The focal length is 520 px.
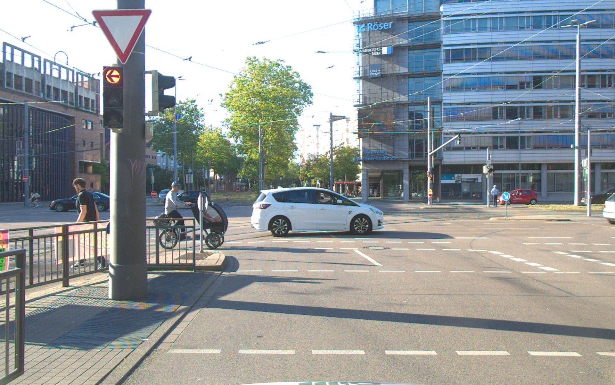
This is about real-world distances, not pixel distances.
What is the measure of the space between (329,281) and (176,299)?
2703 millimetres

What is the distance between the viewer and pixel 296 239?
54.4 feet

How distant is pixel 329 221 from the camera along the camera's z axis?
1800 centimetres

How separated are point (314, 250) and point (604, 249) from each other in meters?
7.91

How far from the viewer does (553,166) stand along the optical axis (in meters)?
60.3

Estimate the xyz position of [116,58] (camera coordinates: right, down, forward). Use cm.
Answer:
(-274, -174, 724)

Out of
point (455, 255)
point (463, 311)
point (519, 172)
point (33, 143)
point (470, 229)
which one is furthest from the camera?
point (33, 143)

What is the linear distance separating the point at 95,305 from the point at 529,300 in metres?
6.09

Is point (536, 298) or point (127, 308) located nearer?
point (127, 308)

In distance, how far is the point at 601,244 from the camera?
1537 centimetres

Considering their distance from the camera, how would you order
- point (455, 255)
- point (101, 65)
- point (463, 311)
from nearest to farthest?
point (463, 311)
point (101, 65)
point (455, 255)

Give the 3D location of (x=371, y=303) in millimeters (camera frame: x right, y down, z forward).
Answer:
(827, 1515, 7247)

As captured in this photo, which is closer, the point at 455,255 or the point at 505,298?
the point at 505,298

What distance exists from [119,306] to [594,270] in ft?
29.2

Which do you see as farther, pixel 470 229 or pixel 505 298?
pixel 470 229

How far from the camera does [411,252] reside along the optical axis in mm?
13310

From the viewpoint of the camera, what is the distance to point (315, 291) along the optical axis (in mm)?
8066

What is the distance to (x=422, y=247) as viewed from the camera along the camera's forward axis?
1431cm

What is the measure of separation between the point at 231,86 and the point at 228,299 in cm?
6673

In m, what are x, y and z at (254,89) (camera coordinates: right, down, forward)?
(-7.39, -12.02, 65.82)

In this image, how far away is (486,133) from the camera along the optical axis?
196ft

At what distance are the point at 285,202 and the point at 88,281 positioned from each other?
31.1 feet

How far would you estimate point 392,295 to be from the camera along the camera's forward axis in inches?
307
